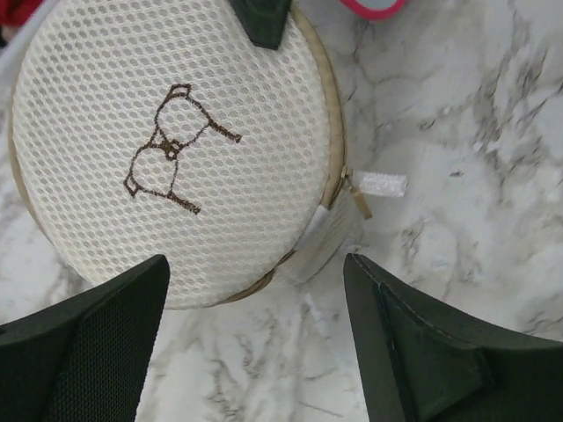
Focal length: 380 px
Compute the depth of the spot at pixel (410, 327) in camera coordinates. Give it in cm. Number only.
8.2

Depth estimate for the spot at pixel (562, 24), please. Give it in cm. Number only.
29.0

How far does the camera sit from the spot at pixel (405, 142)? Give it in cm. Number only.
30.2

In terms of distance to the camera, which is greater: the spot at pixel (32, 90) or the spot at pixel (361, 147)?
spot at pixel (361, 147)

From where this photo was taken, how far away is the spot at pixel (420, 253)? Give it in cm. Number only.
27.6

Camera-to-spot at pixel (127, 154) range? Give it in cm. Number only.
17.5

The spot at pixel (410, 327) to the spot at pixel (420, 253), how far? Give it in cm. Number only.
20.7

